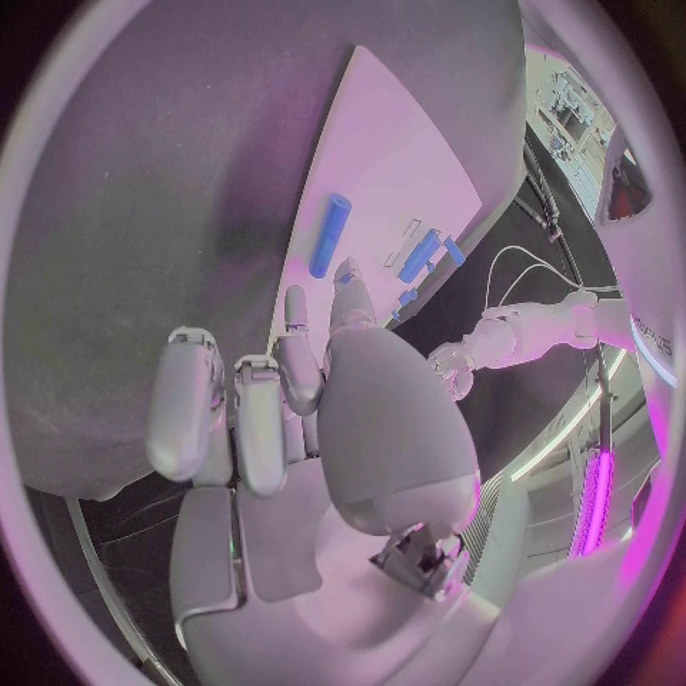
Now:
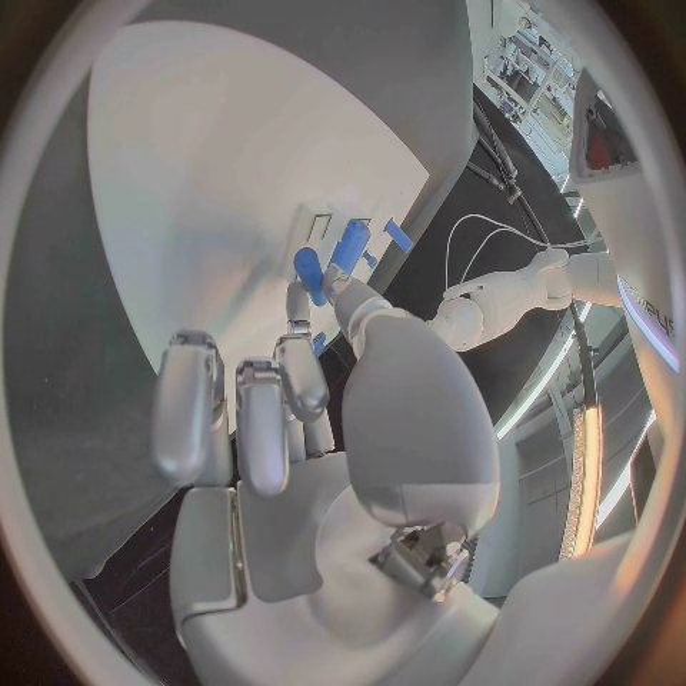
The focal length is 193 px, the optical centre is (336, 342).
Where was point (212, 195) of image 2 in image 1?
[372, 184]
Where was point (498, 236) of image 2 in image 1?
[536, 270]
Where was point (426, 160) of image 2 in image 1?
[482, 192]
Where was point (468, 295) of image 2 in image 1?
[504, 318]
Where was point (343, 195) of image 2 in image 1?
[427, 209]
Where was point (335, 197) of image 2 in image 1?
[422, 209]
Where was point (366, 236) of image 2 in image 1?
[439, 243]
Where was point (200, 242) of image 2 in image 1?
[355, 210]
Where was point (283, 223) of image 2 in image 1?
[393, 218]
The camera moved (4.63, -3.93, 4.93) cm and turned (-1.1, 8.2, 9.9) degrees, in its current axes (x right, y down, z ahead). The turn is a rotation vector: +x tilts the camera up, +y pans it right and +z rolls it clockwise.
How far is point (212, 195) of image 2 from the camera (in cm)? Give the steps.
Same point in image 1: (372, 184)
Lens distortion: too large to triangulate
Depth by eye ≈ 6.4 cm
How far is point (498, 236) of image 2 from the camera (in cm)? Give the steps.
Same point in image 1: (536, 270)
Lens distortion: too large to triangulate
Depth by eye ≈ 52.9 cm
